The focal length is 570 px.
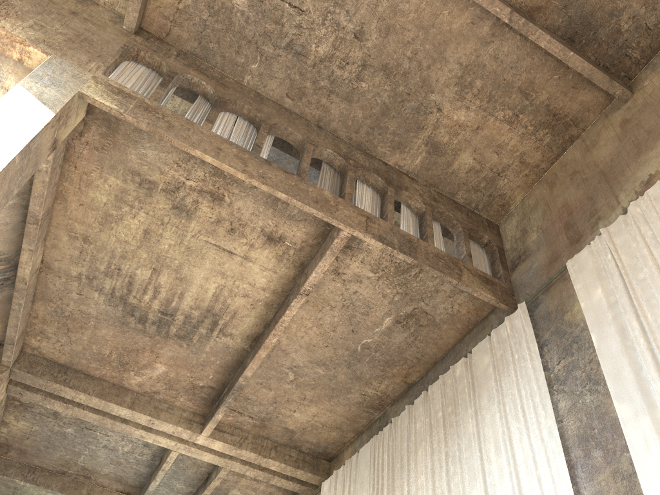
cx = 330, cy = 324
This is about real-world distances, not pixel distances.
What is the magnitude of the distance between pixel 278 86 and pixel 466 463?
7.60m

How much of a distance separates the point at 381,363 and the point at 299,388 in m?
2.12

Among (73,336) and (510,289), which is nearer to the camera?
(510,289)

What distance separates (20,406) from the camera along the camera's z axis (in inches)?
579

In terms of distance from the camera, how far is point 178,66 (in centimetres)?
981

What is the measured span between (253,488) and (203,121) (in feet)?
35.7

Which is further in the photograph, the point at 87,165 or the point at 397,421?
the point at 397,421

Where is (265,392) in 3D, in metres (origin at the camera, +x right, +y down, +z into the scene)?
(-1.54, 1.64, 13.50)

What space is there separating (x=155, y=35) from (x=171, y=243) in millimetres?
3659

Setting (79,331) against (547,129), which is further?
(79,331)

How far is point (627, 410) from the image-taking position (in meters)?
7.07

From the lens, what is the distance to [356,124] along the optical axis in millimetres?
10951

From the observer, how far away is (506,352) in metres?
9.89

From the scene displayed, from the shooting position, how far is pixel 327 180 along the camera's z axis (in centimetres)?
1053

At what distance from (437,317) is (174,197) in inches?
216

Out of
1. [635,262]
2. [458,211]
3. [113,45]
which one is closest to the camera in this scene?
[635,262]

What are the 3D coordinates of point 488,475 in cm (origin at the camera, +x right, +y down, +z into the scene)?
(250, 240, 896)

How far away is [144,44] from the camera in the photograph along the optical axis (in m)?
9.73

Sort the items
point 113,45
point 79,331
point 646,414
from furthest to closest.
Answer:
1. point 79,331
2. point 113,45
3. point 646,414

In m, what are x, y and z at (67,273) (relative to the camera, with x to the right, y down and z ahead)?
(-5.24, -1.01, 11.31)

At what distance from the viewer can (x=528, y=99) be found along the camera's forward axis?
1036cm

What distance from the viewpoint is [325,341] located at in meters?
12.1

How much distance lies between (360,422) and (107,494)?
8.77 metres
